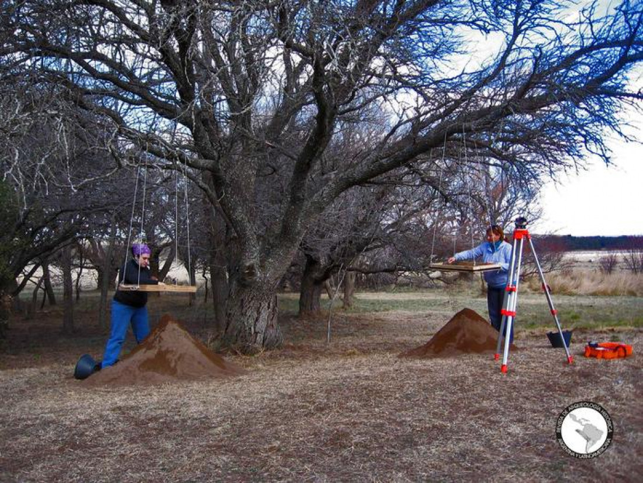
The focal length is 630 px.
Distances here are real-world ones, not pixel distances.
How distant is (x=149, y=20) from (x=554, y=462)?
732cm

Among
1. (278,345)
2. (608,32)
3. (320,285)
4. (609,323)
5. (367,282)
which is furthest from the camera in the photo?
(367,282)

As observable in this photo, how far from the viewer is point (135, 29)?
347 inches

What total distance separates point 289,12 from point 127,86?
3.33 m

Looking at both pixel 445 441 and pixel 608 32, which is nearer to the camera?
pixel 445 441

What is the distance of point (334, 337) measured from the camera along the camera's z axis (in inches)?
615

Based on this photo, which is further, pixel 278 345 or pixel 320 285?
pixel 320 285

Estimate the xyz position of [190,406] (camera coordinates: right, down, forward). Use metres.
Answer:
(-1.22, 1.55, 5.93)

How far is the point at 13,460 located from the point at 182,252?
533 inches

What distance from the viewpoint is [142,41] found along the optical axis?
29.4 feet

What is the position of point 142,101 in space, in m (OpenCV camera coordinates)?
(-2.83, -2.21, 10.01)

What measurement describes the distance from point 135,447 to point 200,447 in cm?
51

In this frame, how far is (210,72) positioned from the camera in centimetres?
843

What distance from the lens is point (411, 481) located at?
3988 mm

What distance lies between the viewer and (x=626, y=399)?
554cm

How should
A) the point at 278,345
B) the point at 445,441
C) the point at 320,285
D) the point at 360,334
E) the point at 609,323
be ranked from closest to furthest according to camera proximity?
1. the point at 445,441
2. the point at 278,345
3. the point at 609,323
4. the point at 360,334
5. the point at 320,285

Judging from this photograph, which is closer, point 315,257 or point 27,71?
point 27,71

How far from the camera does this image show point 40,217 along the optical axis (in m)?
14.6

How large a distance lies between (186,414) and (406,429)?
1.99 m

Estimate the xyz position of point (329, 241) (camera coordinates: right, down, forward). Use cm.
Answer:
(22, 1, 1605)

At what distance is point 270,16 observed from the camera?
738cm

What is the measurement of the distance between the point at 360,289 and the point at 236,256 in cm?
2451

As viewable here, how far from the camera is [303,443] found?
4.72m
